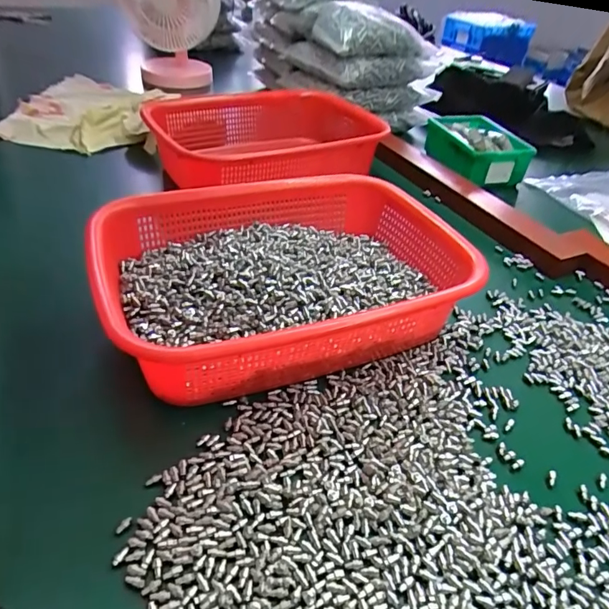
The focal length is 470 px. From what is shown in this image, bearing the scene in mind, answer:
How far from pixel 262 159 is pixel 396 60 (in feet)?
1.23

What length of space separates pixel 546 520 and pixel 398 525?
91 mm

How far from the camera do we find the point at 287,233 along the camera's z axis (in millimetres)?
449

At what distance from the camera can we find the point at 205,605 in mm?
232

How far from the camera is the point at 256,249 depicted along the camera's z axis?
1.335 ft

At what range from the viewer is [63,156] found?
652 millimetres

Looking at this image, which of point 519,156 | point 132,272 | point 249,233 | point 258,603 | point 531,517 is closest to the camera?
point 258,603

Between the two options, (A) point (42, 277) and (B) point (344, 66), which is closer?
(A) point (42, 277)

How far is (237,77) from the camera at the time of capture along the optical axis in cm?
113.7

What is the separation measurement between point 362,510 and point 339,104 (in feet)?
2.11

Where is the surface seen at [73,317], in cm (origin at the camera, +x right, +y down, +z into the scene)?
(-18.5, 1.0, 37.9)

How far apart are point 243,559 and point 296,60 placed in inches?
31.53

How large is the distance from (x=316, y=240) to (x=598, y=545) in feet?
1.02

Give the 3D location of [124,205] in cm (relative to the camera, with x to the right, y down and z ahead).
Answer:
(-15.1, -8.3, 39.8)

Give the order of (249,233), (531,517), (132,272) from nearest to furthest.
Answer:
(531,517)
(132,272)
(249,233)

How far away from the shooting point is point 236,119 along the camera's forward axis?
699 millimetres

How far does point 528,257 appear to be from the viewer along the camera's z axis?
0.52m

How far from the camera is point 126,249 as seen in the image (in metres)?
0.40

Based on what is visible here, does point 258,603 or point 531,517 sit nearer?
point 258,603

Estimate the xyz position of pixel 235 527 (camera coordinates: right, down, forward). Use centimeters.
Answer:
(-3.8, 12.4, 26.4)

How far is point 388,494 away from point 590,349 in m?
0.24

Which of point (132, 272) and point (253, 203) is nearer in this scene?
point (132, 272)

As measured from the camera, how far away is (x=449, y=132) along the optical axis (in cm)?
68.6
